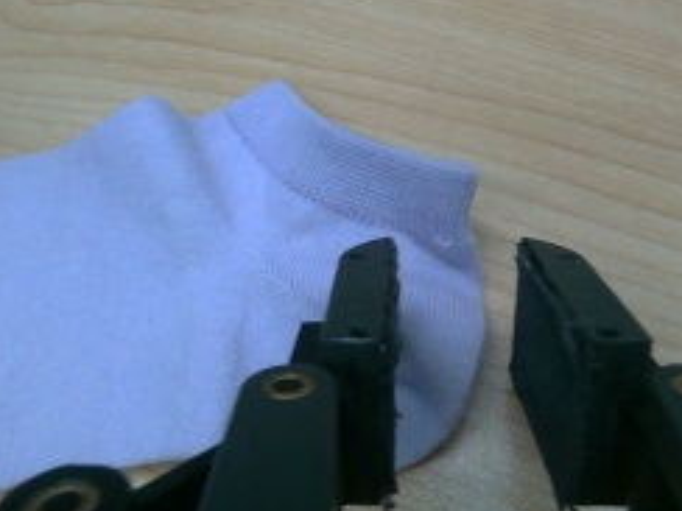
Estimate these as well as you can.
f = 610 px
Estimate how far from the lens the sock at column 93, row 305 is.
A: 7.4 in B: 4.6 in

B

Measure the spot at pixel column 177, row 62 to the sock at column 93, row 305, straight line.
A: 3.3 in B: 1.9 in

A

What's the z-distance of the spot at pixel column 177, row 62 from the camera?
A: 3.2 in B: 6.8 in C: 1.5 in D: 0.7 in

B

what's the real distance the spot at pixel column 510, row 406 to the spot at pixel column 163, row 453
A: 2.2 in B: 4.0 in C: 7.6 in

A

how far the spot at pixel column 107, row 230 from the spot at pixel column 476, row 15
A: 4.3 in B: 9.2 in

A

Tell me how far it is between the spot at pixel column 171, row 118 and the spot at pixel column 521, row 138.
A: 3.2 in B: 5.2 in

A

Camera distance of the spot at pixel column 510, row 406?
A: 3.9 in B: 6.2 in

A

Who's farther from the camera here, the spot at pixel column 107, row 230 or the spot at pixel column 163, row 453?
A: the spot at pixel column 163, row 453 B: the spot at pixel column 107, row 230

B

